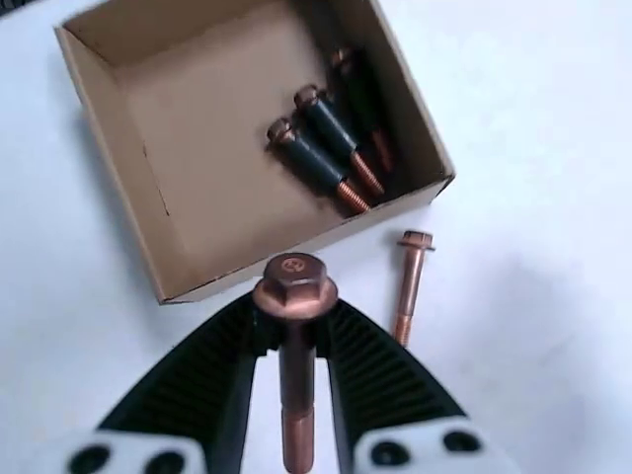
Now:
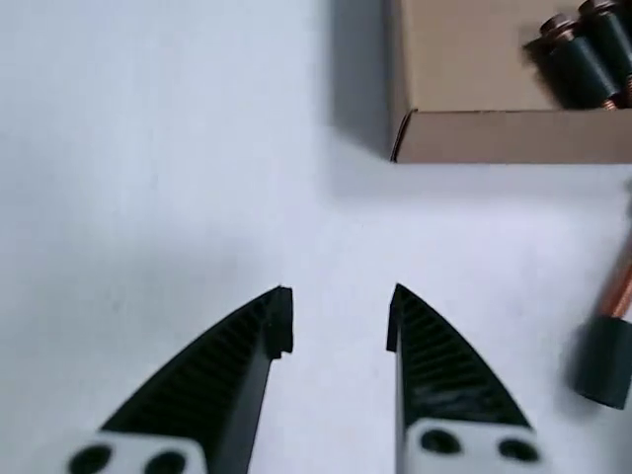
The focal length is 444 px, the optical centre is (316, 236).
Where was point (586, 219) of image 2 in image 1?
[360, 283]
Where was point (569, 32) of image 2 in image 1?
[289, 133]
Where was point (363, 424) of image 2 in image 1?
out of view
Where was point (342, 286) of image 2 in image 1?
hidden
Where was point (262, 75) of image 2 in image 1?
[59, 260]
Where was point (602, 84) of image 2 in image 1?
[329, 172]
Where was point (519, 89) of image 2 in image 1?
[274, 189]
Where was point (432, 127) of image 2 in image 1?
[191, 292]
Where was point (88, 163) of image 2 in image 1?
out of view
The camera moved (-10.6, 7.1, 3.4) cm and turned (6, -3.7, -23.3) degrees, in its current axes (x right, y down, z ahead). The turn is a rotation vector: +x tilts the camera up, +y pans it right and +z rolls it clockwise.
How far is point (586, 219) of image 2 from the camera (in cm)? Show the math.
Same point in image 1: (360, 283)
Lens distortion: small
Corrected for the turn = (360, 283) rotated by (-6, 3.7, 23.3) degrees = (357, 350)
Disparity in x = 357 - 586 = -229 px
Pixels from centre = 357 - 316 = 41 px
Depth = (focal length * move right - pixels from centre * move ahead) / disparity = (444 * (-10.6) - 41 * 3.4) / (-229) = (-4706.4 - 139.4) / (-229) = -4845.8 / (-229) = 21.2 cm
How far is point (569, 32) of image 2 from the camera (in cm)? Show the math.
Same point in image 1: (289, 133)
Lens distortion: small
Corrected for the turn = (289, 133) rotated by (-6, 3.7, 23.3) degrees = (350, 183)
Disparity in x = 350 - 569 = -219 px
Pixels from centre = 350 - 316 = 34 px
Depth = (focal length * move right - pixels from centre * move ahead) / disparity = (444 * (-10.6) - 34 * 3.4) / (-219) = (-4706.4 - 115.6) / (-219) = -4822 / (-219) = 22.0 cm
